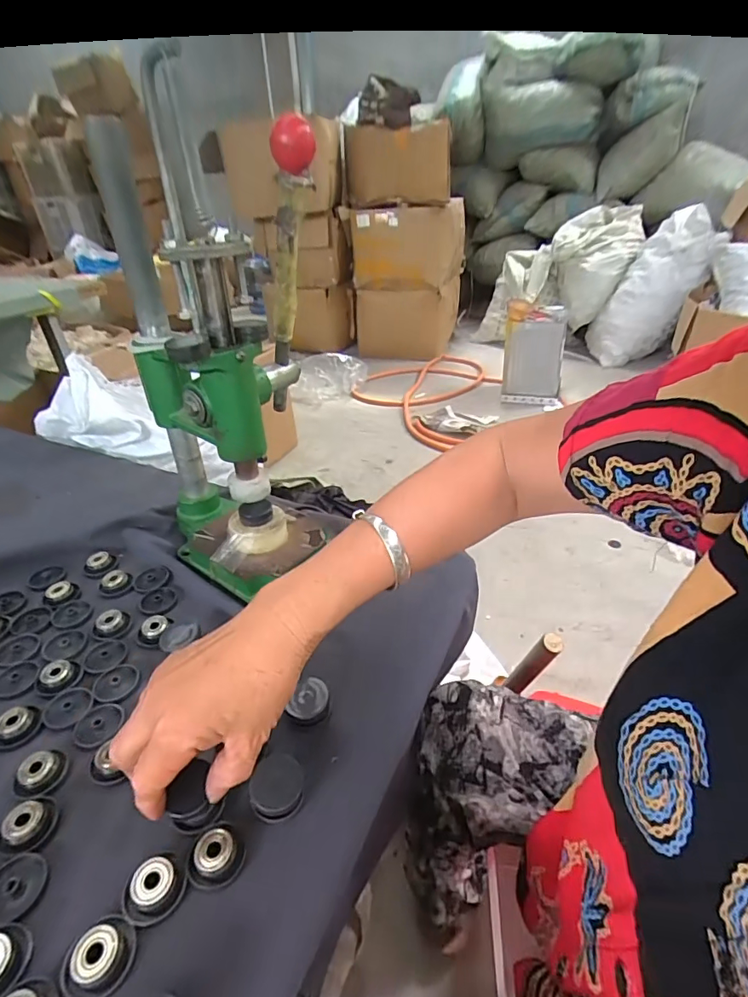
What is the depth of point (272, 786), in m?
0.304
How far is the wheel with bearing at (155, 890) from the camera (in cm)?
27.0
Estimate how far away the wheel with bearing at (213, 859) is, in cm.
28.7
